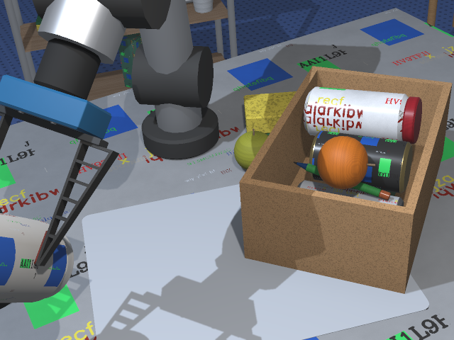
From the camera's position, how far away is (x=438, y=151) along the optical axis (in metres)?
0.95

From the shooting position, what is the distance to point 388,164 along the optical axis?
870 mm

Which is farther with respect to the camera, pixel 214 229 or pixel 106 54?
pixel 214 229

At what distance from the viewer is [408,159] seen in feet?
2.91

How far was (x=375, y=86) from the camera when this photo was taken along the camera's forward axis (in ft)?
3.31

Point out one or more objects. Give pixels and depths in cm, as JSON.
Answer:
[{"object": "jar", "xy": [22, 258], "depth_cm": 58.0}]

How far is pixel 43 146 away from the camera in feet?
3.73

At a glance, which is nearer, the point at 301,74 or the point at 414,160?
the point at 414,160

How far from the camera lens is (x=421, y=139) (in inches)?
40.59

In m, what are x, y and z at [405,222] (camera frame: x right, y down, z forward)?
(0.193, 0.056, 0.761)

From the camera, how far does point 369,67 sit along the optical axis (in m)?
1.28

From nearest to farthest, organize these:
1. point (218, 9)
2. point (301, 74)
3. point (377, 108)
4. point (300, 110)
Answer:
1. point (377, 108)
2. point (300, 110)
3. point (301, 74)
4. point (218, 9)

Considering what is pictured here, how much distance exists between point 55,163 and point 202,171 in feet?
0.77

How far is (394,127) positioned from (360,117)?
0.149 feet

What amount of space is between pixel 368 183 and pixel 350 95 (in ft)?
0.40

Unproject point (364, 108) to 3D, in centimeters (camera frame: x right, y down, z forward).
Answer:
(17.8, -8.0, 90.9)

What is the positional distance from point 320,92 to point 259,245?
228mm

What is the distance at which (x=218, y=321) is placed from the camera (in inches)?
31.76
